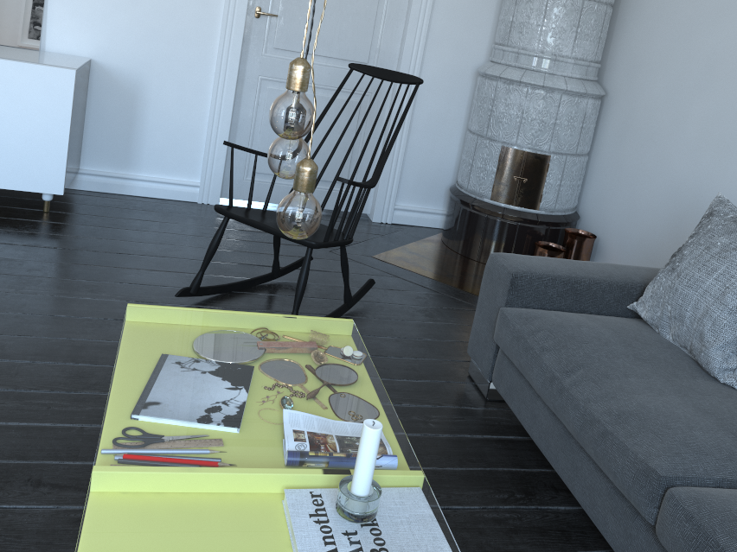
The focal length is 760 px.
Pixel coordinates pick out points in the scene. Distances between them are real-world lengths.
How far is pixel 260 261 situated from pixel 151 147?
112 centimetres

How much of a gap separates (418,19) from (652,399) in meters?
2.88

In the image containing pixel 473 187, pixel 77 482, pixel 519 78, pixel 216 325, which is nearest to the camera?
pixel 77 482

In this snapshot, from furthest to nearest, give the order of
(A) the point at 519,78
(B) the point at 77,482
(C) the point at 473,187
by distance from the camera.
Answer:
(C) the point at 473,187 → (A) the point at 519,78 → (B) the point at 77,482

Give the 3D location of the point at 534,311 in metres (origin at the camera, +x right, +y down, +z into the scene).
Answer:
(0.55, 0.12, 2.55)

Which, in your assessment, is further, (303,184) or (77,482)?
(77,482)

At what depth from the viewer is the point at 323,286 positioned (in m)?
3.50

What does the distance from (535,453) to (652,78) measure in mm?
2208

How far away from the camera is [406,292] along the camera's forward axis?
3612 millimetres

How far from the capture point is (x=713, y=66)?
130 inches

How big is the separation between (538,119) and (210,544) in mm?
7947

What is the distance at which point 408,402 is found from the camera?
2.63 metres

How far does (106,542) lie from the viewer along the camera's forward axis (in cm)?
945

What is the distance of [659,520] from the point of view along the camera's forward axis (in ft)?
5.67

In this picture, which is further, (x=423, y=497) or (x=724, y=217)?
(x=423, y=497)

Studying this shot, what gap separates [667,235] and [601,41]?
45.5 inches

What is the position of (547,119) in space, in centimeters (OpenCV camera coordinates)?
(95, -82, 395)

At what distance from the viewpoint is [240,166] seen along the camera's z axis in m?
4.44

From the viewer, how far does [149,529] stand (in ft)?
32.0

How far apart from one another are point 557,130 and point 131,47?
7.67 feet

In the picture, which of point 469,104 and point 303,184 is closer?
point 303,184

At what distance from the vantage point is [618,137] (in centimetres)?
402

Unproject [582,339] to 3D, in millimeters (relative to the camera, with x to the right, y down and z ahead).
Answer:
(652, 192, 2359)
